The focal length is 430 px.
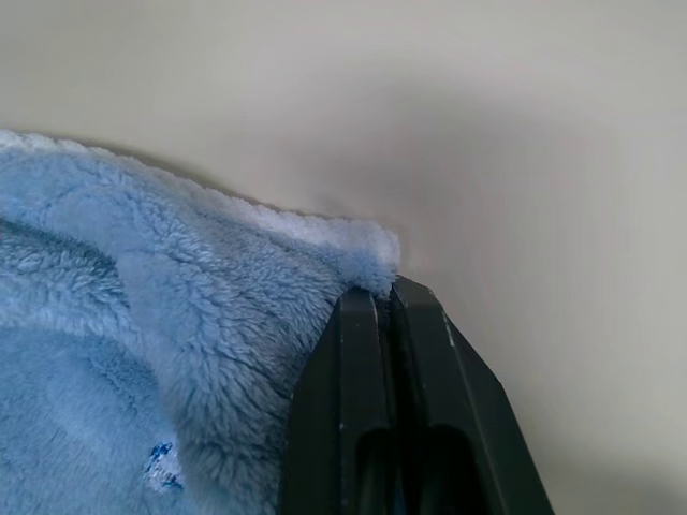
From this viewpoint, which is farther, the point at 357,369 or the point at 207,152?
the point at 207,152

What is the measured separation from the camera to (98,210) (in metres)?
0.089

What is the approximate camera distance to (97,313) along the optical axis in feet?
0.288

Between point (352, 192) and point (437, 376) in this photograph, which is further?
point (352, 192)

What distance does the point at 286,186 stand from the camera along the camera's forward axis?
102 mm

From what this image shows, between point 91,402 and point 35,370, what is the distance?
0.015 m

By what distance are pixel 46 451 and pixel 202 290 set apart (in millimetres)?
57

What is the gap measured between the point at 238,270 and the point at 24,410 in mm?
60

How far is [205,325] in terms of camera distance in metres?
0.077

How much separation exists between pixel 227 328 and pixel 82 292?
0.113 ft

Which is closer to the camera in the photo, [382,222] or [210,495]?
[210,495]

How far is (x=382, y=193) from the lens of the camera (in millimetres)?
104

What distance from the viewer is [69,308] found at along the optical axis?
0.088 meters

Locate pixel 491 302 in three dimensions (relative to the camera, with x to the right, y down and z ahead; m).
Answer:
(0.034, 0.010, 0.095)

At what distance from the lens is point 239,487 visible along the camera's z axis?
0.063 meters

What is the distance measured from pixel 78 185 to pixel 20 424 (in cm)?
5.6

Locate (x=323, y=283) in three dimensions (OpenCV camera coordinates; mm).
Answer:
(-3, 6, 92)

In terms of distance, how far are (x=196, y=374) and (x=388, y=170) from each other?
0.216 ft

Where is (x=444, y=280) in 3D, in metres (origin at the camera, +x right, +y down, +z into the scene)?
(0.024, 0.005, 0.095)

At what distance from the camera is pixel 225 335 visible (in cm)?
7.7

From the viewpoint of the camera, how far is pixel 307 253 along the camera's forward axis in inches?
3.90
